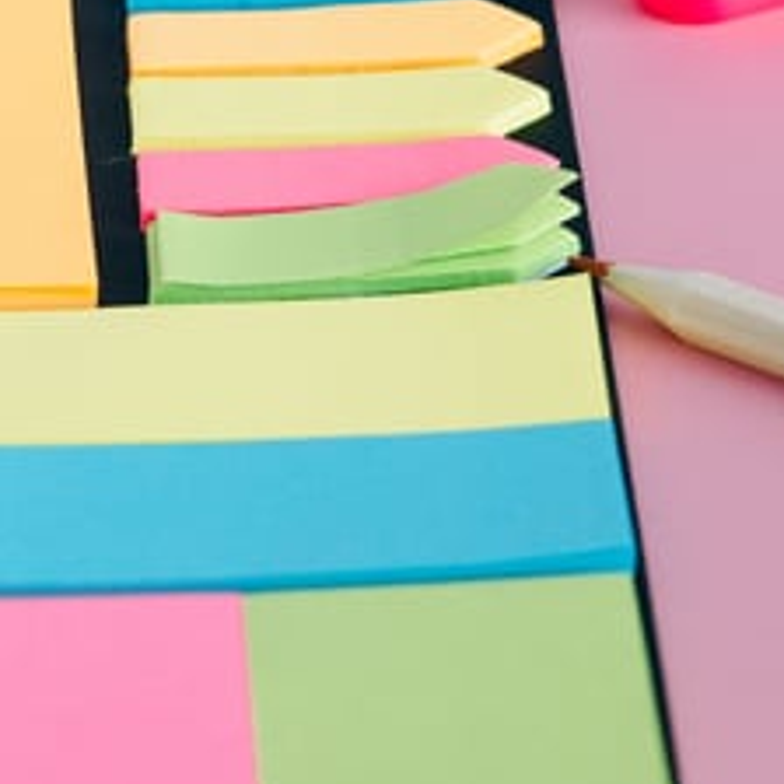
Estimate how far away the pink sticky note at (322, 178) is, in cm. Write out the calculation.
Edges: (138, 189), (557, 157)
Actual span ≈ 5.4 cm
Span in pixels = √((557 - 138)² + (189 - 157)²) = 420 px
Focal length ≈ 6150 px
Distance from the camera = focal length · actual span / span in pixels = 6150 · 5.4 / 420 = 79.1 cm
